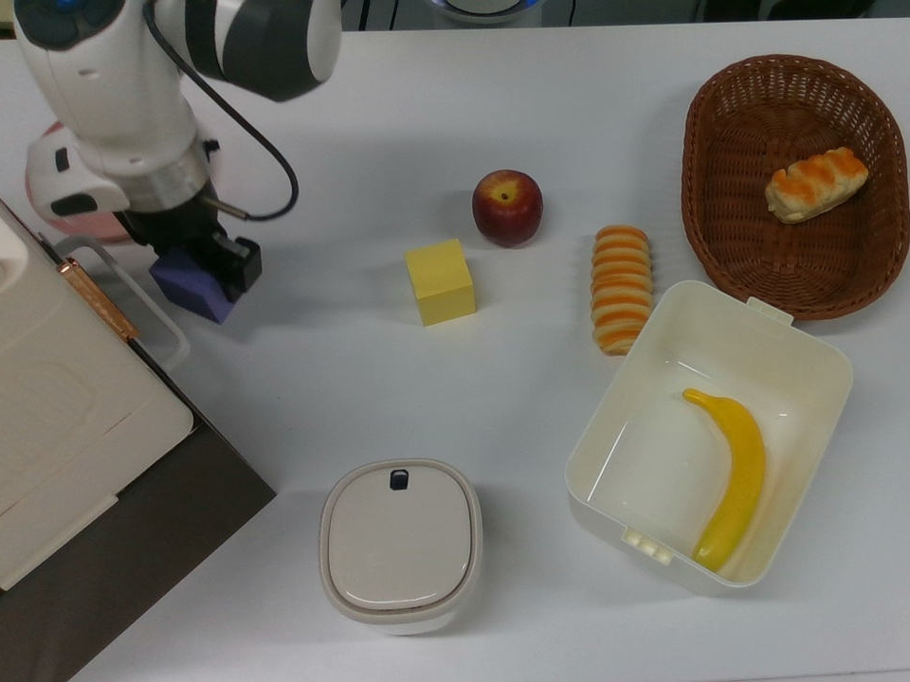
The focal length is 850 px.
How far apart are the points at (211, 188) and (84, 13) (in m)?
0.204
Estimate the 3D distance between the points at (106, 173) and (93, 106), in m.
0.075
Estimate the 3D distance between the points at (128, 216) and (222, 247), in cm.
7.9
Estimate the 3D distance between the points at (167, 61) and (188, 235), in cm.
17.2
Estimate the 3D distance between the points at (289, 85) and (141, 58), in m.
0.102
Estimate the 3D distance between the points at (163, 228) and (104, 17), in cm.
20.5
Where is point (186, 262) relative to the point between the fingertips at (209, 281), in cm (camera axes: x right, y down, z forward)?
-2.4, -1.9, 0.1
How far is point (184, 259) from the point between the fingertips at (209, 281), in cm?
3.2
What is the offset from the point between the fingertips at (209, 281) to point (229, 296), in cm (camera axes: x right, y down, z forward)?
2.7, 1.6, -1.9
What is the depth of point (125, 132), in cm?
57.5
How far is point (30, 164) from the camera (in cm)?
63.6
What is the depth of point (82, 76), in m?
0.528
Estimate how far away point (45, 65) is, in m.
0.524
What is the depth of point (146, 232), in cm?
69.3
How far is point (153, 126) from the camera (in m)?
0.585
